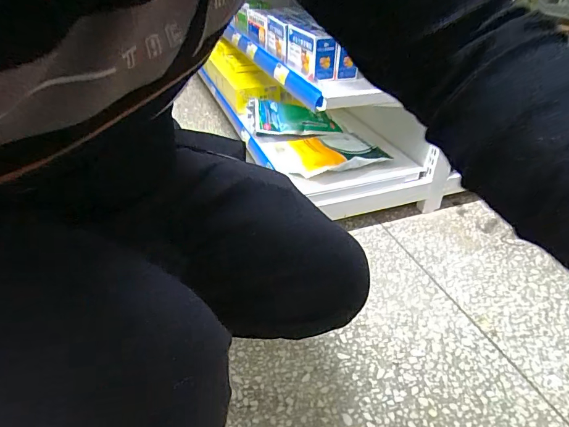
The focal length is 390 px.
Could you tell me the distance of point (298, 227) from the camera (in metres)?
0.48

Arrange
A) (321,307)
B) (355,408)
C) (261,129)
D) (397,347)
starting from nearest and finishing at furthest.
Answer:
(321,307)
(355,408)
(397,347)
(261,129)

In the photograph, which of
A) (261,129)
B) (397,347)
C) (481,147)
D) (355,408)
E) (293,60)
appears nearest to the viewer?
(481,147)

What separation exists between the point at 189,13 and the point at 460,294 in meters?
0.71

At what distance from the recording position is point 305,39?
2.550 feet

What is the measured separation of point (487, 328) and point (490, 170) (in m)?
0.56

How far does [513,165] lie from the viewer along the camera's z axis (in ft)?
0.72

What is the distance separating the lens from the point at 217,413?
204 mm

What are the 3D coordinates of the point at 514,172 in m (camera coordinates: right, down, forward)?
(0.128, -0.023, 0.220)

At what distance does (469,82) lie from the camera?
24.4 cm

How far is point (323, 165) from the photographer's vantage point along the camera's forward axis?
853mm

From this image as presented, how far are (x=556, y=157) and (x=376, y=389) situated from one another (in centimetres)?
50.0

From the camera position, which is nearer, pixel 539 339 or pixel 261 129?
pixel 539 339

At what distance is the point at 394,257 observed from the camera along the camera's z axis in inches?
33.24

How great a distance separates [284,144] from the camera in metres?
0.92

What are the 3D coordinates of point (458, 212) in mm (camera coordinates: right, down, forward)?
(426, -2, 964)

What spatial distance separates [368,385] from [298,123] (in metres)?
0.67

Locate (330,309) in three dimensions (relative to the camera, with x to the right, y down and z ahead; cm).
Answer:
(5.3, 11.0, 45.0)

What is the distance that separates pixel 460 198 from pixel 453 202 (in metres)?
0.02

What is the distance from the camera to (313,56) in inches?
30.23

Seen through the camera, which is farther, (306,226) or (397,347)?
(397,347)

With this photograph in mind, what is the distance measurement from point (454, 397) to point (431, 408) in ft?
0.14

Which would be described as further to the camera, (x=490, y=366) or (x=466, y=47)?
(x=490, y=366)
